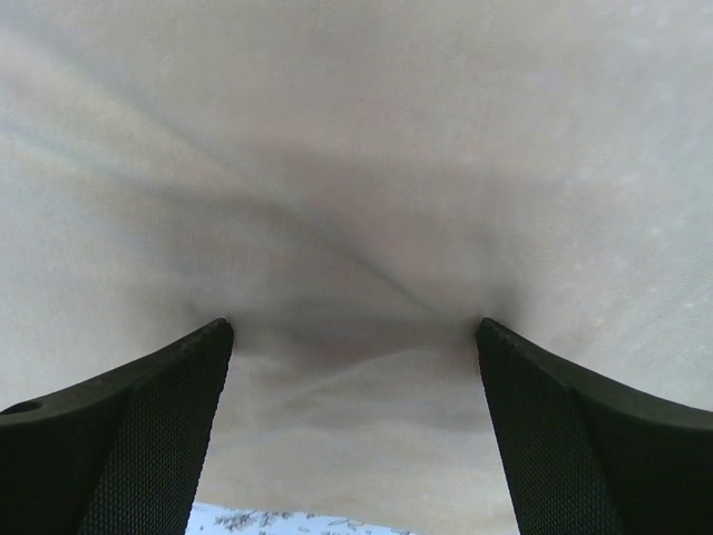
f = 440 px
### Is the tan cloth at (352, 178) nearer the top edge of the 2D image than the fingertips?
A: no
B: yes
B: yes

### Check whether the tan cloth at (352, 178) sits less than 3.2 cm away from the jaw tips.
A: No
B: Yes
A: No

